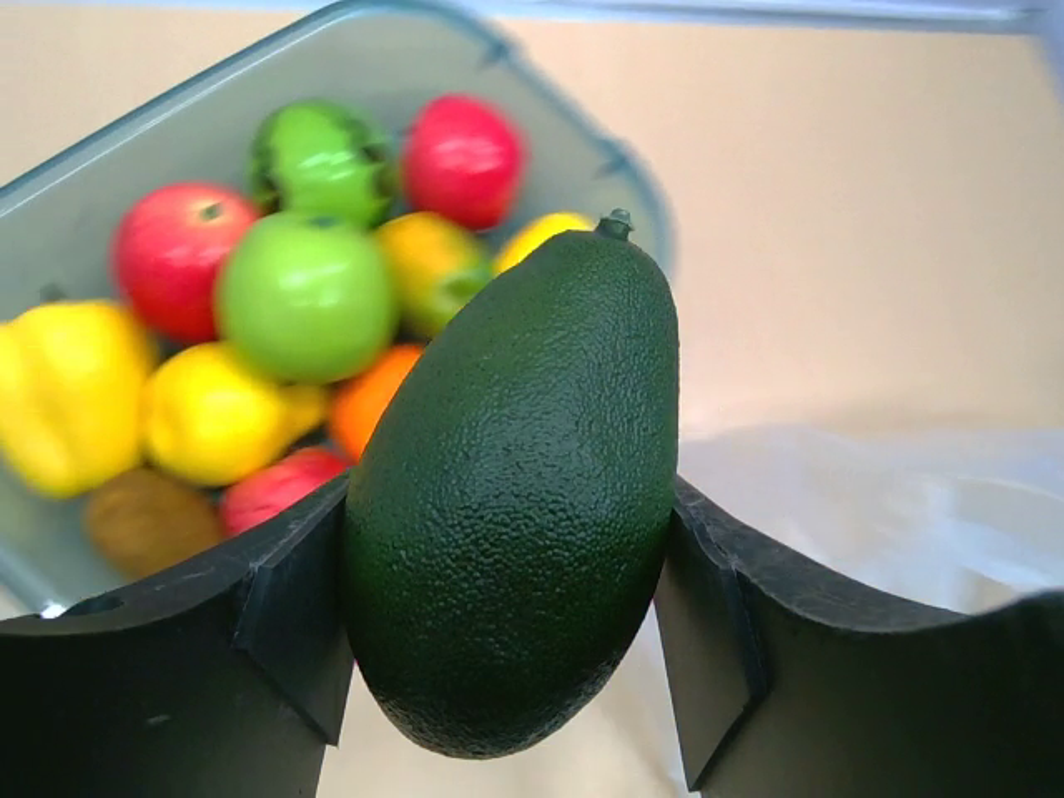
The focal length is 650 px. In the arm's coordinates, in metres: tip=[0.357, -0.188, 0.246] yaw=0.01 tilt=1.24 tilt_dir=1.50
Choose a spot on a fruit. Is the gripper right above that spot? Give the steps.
Fruit: pixel (511, 491)
Spot straight below the gripper: (511, 479)
Error right in the picture ≈ -0.009 m
Error up in the picture ≈ -0.013 m
Picture right, in the arm's axes = (cos(yaw), sin(yaw)) = (cos(0.01), sin(0.01)) = (1.000, 0.010)
Picture up, in the arm's axes = (-sin(yaw), cos(yaw)) = (-0.010, 1.000)
Move = error right × picture right + error up × picture up = -0.009 × (1.000, 0.010) + (-0.013) × (-0.010, 1.000) = (-0.009, -0.013) m
Target = tip + move = (0.357, -0.188) + (-0.009, -0.013) = (0.348, -0.201) m
Distance to move = √((-0.009)² + (-0.013)²) = 0.016 m
Lined up (within 0.02 m)? 0.016 < 0.02, so yes
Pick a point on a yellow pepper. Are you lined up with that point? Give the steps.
Yellow pepper: pixel (78, 361)
Spot straight below the gripper: (511, 479)
Error right in the picture ≈ -0.165 m
Error up in the picture ≈ 0.083 m
Picture right, in the arm's axes = (cos(yaw), sin(yaw)) = (cos(0.01), sin(0.01)) = (1.000, 0.010)
Picture up, in the arm's axes = (-sin(yaw), cos(yaw)) = (-0.010, 1.000)
Move = error right × picture right + error up × picture up = -0.165 × (1.000, 0.010) + 0.083 × (-0.010, 1.000) = (-0.166, 0.081) m
Target = tip + move = (0.357, -0.188) + (-0.166, 0.081) = (0.191, -0.107) m
Distance to move = √((-0.166)² + 0.081²) = 0.185 m
Lined up (within 0.02 m)? 0.185 ≥ 0.02, so no
